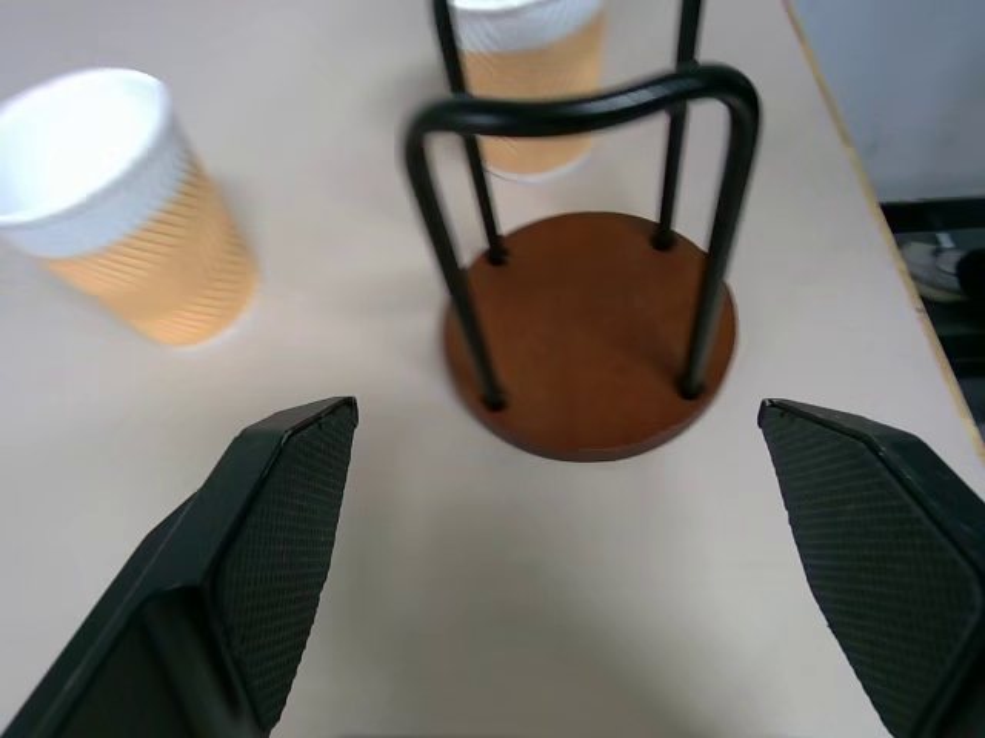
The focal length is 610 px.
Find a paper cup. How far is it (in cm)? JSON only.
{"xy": [108, 196], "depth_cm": 19.0}
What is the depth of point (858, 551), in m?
0.077
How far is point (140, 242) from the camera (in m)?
0.207
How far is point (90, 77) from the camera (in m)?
0.220
